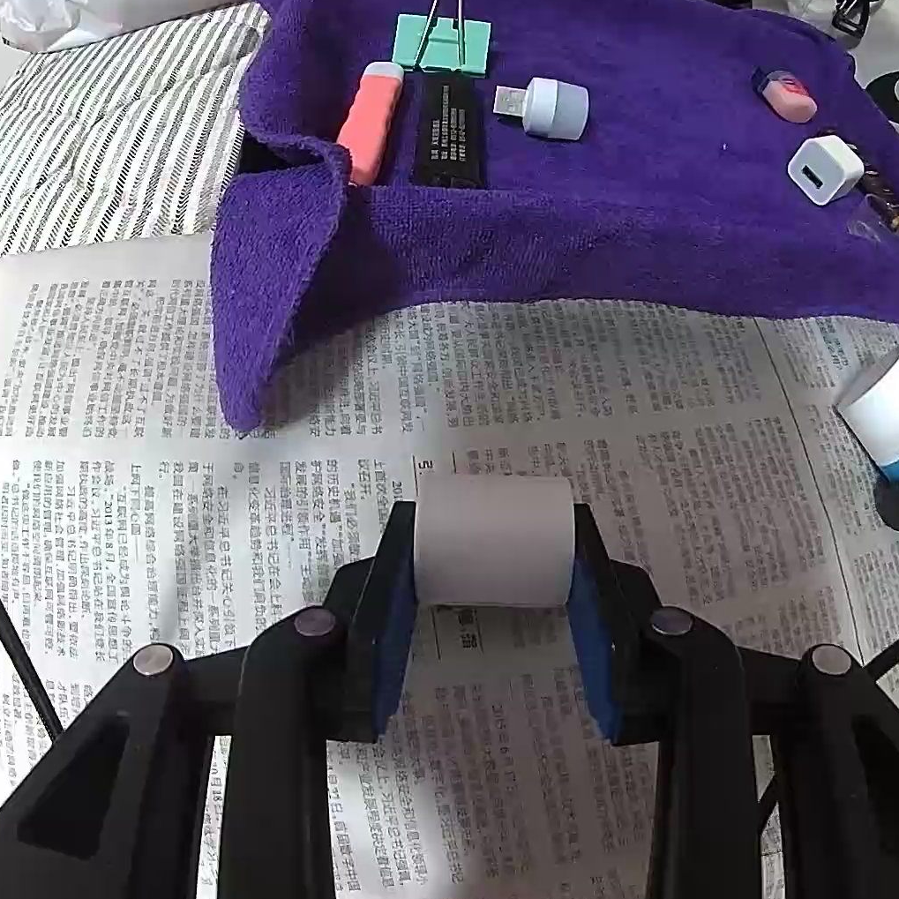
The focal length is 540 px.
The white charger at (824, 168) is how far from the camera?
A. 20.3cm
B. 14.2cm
A
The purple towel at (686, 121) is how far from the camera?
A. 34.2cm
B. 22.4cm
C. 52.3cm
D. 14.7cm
B
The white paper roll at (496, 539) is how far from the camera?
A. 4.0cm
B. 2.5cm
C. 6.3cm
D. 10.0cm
D
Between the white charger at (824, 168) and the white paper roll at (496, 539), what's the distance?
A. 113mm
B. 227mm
B
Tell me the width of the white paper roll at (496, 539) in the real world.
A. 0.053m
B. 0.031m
B
